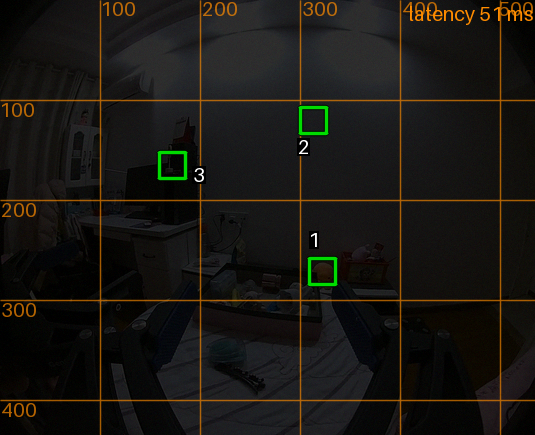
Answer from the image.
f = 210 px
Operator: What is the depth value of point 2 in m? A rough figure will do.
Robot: about 1.3 m
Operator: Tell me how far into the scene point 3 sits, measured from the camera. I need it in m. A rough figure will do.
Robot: about 1.3 m
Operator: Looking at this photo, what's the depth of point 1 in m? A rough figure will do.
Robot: about 1.2 m
